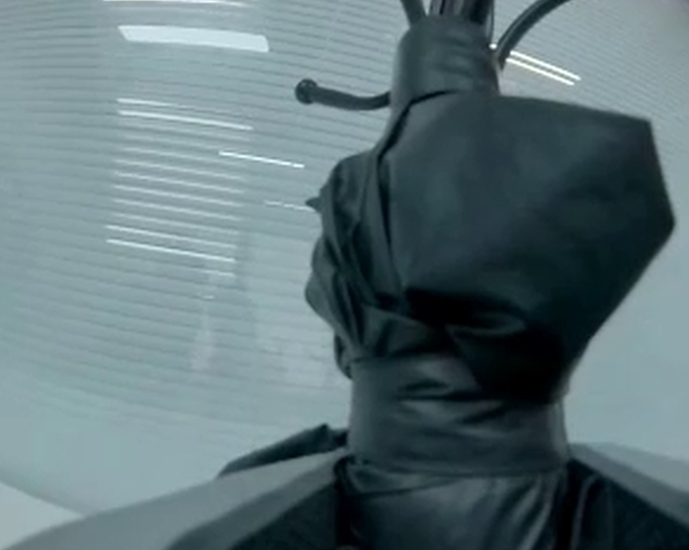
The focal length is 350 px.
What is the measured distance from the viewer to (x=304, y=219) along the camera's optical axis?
0.727 metres

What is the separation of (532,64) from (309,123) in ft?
1.991

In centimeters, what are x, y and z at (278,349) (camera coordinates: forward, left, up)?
(71.4, 13.3, -14.6)

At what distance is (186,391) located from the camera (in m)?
0.707

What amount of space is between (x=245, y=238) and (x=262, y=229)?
0.037 meters

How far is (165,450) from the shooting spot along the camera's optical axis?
702mm

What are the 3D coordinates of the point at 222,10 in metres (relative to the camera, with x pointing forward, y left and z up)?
(0.756, 0.322, 0.623)

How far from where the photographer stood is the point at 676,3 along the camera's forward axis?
0.804m

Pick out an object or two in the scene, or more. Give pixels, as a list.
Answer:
- folded umbrella (483, 292)

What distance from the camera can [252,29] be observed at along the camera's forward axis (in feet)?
2.469

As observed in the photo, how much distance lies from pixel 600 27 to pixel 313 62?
0.896 m

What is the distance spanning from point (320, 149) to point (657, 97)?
1064mm

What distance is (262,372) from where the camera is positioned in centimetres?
71.1

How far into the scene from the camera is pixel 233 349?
712 mm

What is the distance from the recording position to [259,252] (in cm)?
72.3
